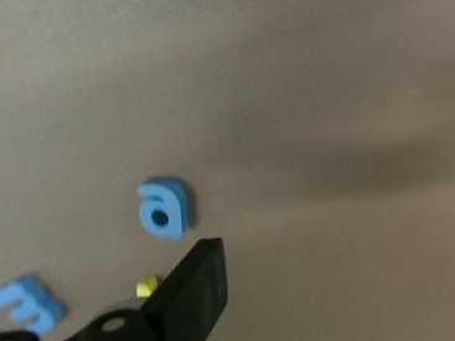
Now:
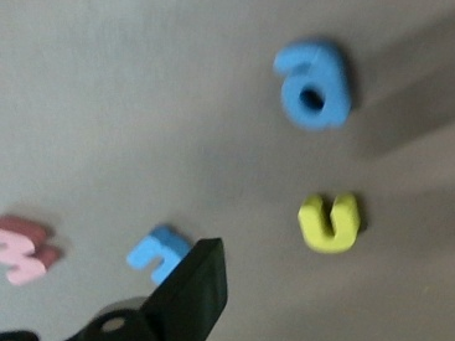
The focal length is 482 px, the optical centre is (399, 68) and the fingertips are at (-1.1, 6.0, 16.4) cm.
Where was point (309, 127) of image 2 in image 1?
[155, 233]
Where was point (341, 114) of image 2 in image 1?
[179, 231]
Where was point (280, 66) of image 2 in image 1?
[141, 192]
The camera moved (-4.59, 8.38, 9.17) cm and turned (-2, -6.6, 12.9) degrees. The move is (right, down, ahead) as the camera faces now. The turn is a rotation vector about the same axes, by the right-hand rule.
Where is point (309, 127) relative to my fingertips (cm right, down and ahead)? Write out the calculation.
In image 1: (155, 233)
Lens distortion: small
With the camera's turn undone = (155, 233) rotated by (2, 6.6, -12.9) degrees = (261, 249)
Parallax in y = 249 - 127 = 122 px
Pixels from centre = 249 - 68 = 181 px
Depth = (focal length * move down - pixels from centre * move ahead) / parallax = (482 * 8.38 - 181 * 9.17) / 122 = (4039.16 - 1659.77) / 122 = 2379.39 / 122 = 19.5 cm
Right of the camera = (x - centre x) * depth / focal length = (309 - 399) * 19.5 / 482 = -3.6 cm
Down from the camera = (y - centre y) * depth / focal length = (127 - 68) * 19.5 / 482 = 2.4 cm
From the fingertips = (right, down, depth) - fingertips = (-3.6, 2.4, 19.5) - (-1.1, 6.0, 16.4) = (-2.5, -3.6, 3.1) cm
Is that point where the fingertips would close? no
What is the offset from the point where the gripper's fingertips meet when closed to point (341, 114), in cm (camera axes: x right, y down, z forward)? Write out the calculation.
In image 1: (179, 231)
Lens distortion: small
With the camera's turn undone = (179, 231) rotated by (2, 6.6, -12.9) degrees = (282, 243)
Parallax in y = 243 - 114 = 129 px
Pixels from centre = 243 - 68 = 175 px
Depth = (focal length * move down - pixels from centre * move ahead) / parallax = (482 * 8.38 - 175 * 9.17) / 129 = (4039.16 - 1604.75) / 129 = 2434.41 / 129 = 18.9 cm
Right of the camera = (x - centre x) * depth / focal length = (341 - 399) * 18.9 / 482 = -2.3 cm
Down from the camera = (y - centre y) * depth / focal length = (114 - 68) * 18.9 / 482 = 1.8 cm
From the fingertips = (right, down, depth) - fingertips = (-2.3, 1.8, 18.9) - (-1.1, 6.0, 16.4) = (-1.2, -4.2, 2.5) cm
Is that point where the fingertips would close? no
